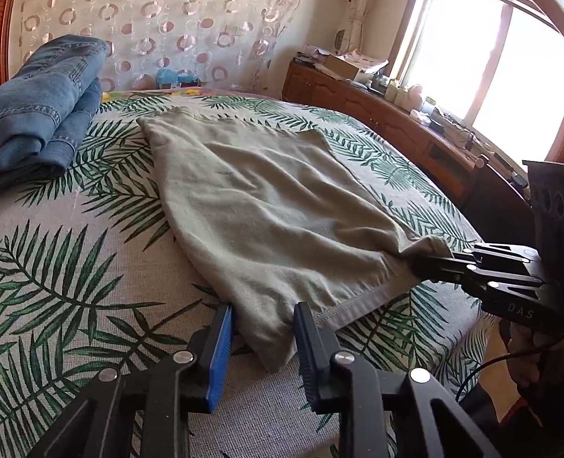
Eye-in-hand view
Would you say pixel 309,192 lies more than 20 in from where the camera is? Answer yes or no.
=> no
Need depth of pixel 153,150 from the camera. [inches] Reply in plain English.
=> 7.9 in from the camera.
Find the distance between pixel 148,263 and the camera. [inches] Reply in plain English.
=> 5.4 in or so.
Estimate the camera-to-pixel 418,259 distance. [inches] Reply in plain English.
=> Roughly 6.7 in from the viewpoint.
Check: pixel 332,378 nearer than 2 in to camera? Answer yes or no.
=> no
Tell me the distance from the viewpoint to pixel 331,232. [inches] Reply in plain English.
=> Estimated at 7.2 in.
